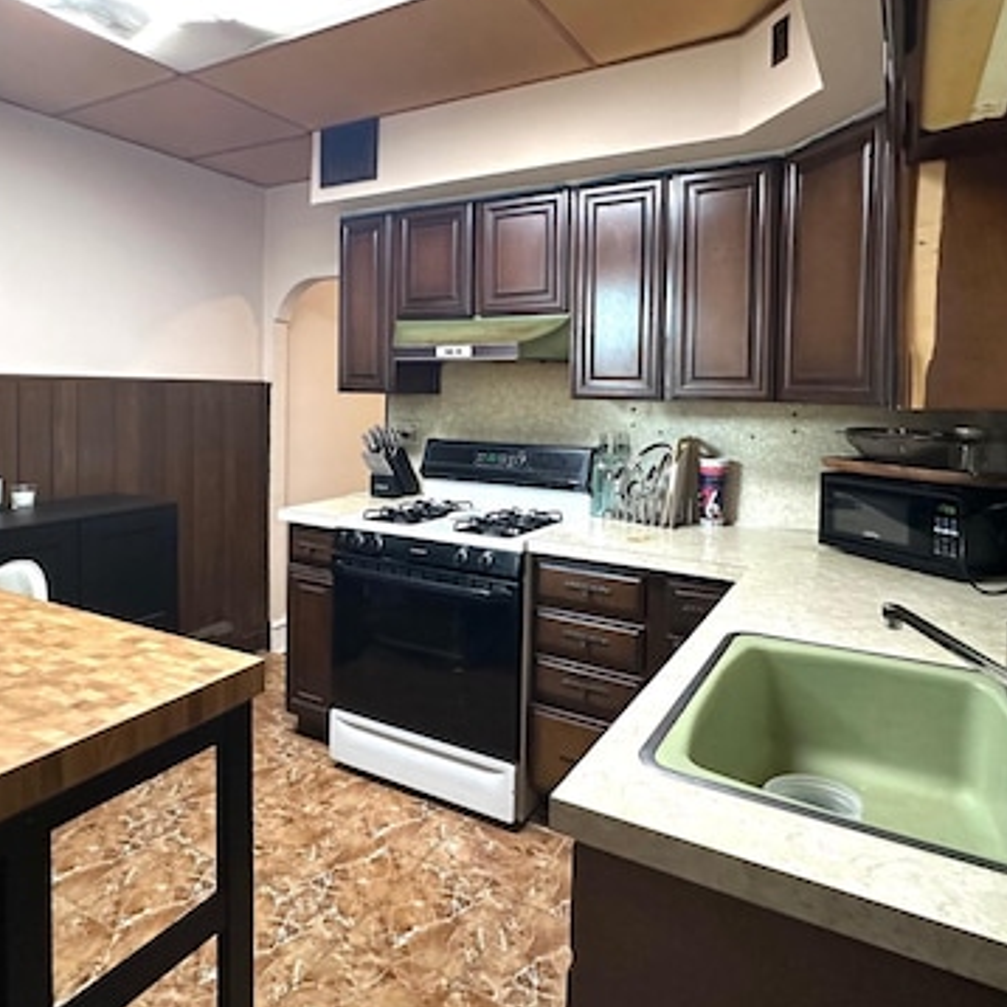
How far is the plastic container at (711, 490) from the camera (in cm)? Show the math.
Opposite edges: (714, 455), (712, 526)
Physical span ≈ 27.5 cm
Span in the image = √((714 − 712)² + (526 − 455)²) = 71 px
Focal length ≈ 700 px
Distance = focal length × physical span / span in the image = 700 × 27.5 / 71 = 271.1 cm
